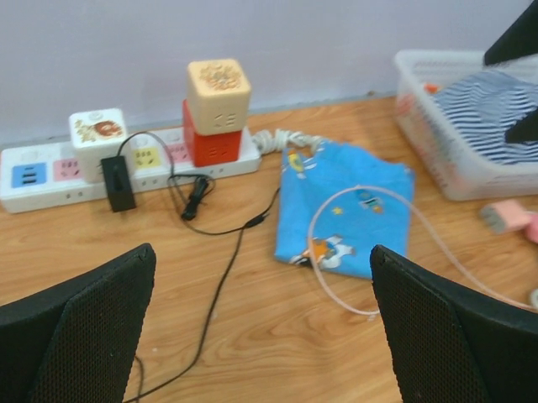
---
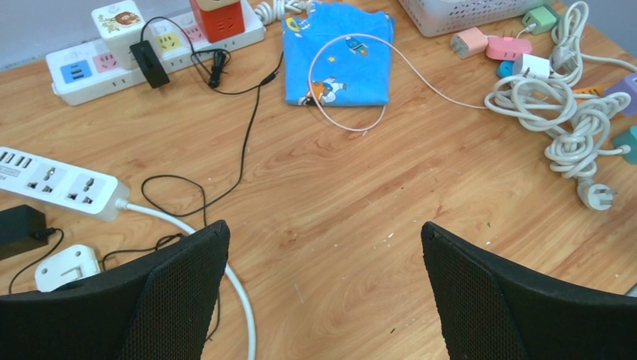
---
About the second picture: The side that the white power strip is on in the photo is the left.
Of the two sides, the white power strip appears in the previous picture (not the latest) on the left.
